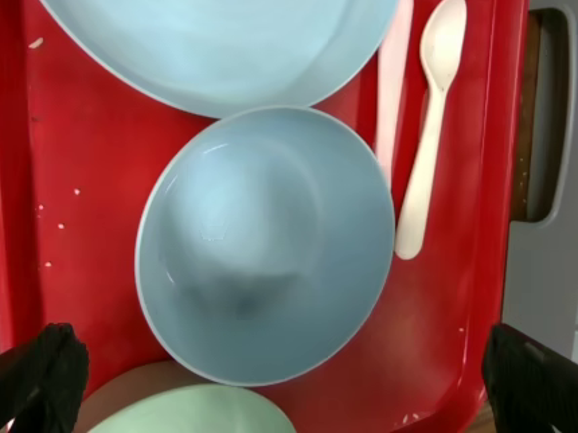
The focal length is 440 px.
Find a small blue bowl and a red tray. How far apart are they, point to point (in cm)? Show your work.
Small blue bowl: at (268, 225), depth ≈ 22.1 cm
Red tray: at (79, 135), depth ≈ 18.3 cm
Gap across the image ≈ 8.8 cm
Depth gap = 22.1 - 18.3 = 3.8 cm
Distance = sqrt(gap across the image^2 + depth gap^2) = sqrt(8.8^2 + 3.8^2) = 9.6 cm
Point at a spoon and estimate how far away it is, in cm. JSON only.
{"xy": [441, 42], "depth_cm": 25.5}
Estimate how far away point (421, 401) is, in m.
0.305
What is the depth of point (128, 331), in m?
0.203
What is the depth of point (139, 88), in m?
0.170
